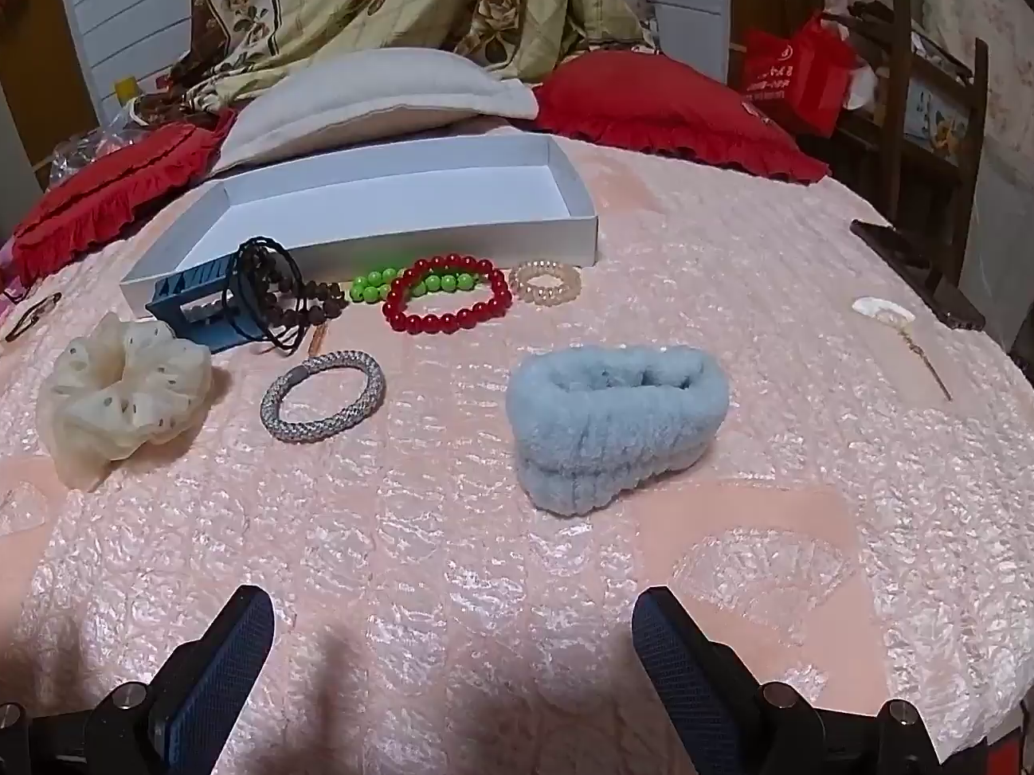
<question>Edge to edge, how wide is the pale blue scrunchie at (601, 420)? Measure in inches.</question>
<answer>1.9 inches.</answer>
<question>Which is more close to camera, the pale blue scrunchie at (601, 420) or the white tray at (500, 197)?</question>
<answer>The pale blue scrunchie.</answer>
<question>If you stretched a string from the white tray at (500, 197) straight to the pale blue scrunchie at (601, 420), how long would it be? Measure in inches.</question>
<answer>11.3 inches.</answer>
